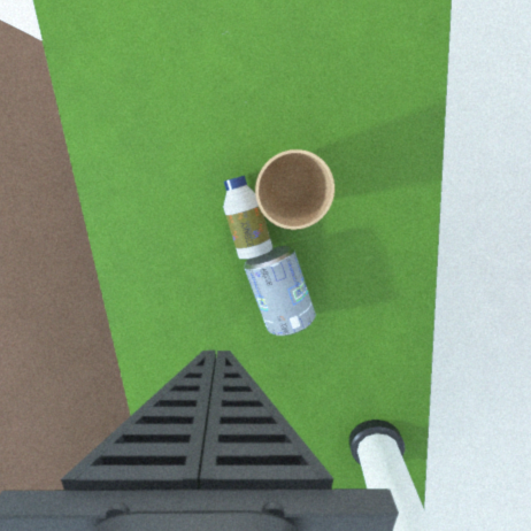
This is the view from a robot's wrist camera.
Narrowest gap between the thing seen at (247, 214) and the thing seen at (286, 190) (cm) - 1.2 cm
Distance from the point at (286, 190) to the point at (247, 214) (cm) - 7.2 cm
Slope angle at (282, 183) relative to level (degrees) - 0 deg
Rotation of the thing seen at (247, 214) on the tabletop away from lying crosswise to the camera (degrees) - 75 deg
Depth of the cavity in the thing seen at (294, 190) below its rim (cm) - 10.3 cm
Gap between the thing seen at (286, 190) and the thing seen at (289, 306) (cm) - 4.6 cm
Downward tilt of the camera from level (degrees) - 72 deg
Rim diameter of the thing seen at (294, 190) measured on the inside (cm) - 8.0 cm
